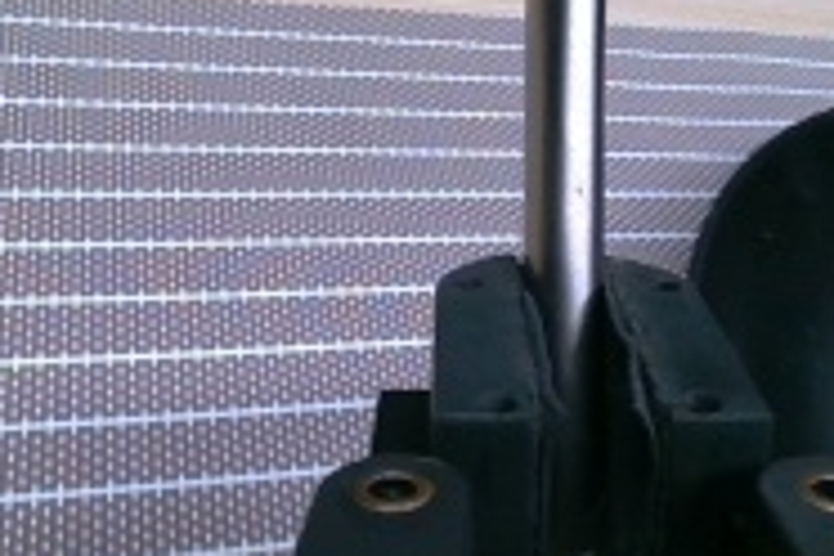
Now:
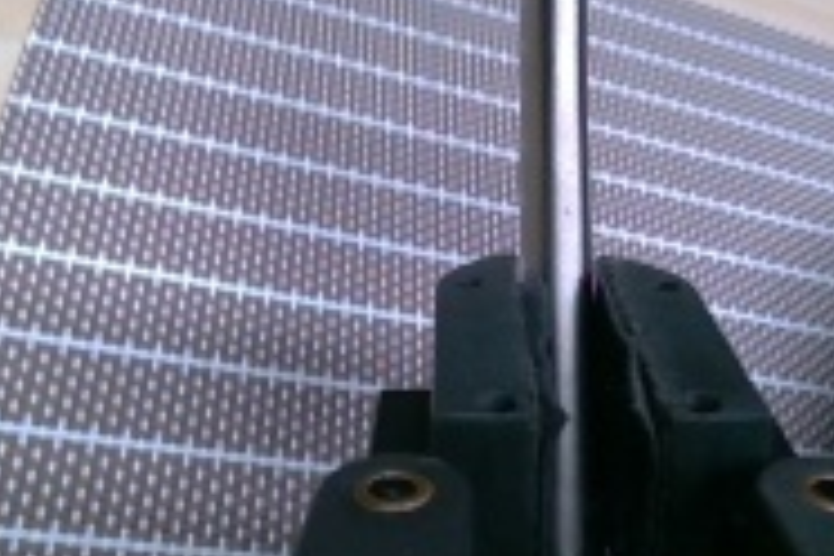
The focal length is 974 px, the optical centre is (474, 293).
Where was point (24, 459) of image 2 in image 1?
[39, 518]
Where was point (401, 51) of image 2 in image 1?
[272, 127]
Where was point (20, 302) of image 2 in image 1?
[14, 403]
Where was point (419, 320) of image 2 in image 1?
[321, 347]
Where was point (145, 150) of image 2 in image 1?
[80, 261]
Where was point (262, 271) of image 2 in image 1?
[190, 336]
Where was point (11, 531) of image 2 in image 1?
out of view
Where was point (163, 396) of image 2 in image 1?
[133, 450]
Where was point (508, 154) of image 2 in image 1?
[375, 194]
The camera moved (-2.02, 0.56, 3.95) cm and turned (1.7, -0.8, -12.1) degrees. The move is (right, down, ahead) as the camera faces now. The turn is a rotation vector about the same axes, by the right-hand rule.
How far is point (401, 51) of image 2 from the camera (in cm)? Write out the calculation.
Same point in image 1: (272, 127)
Lens distortion: small
Without the rotation = (272, 127) rotated by (-1.7, 0.8, 12.1) degrees = (323, 120)
Disparity in x = 323 - 401 = -78 px
Pixels from centre = 323 - 474 = -151 px
Depth = (focal length · move right - pixels from centre · move ahead) / disparity = (974 · (-2.02) - (-151) · 3.95) / (-78) = (-1967.48 - (-596.45)) / (-78) = -1371.03 / (-78) = 17.6 cm
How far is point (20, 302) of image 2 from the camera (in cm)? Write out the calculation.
Same point in image 1: (14, 403)
Lens distortion: small
Without the rotation = (14, 403) rotated by (-1.7, 0.8, 12.1) degrees = (14, 334)
Disparity in y = 334 - 302 = 32 px
Pixels from centre = 334 - 293 = 41 px
Depth = (focal length · move down - pixels from centre · move ahead) / disparity = (974 · 0.56 - 41 · 3.95) / 32 = (545.44 - 161.95) / 32 = 383.49 / 32 = 12.0 cm
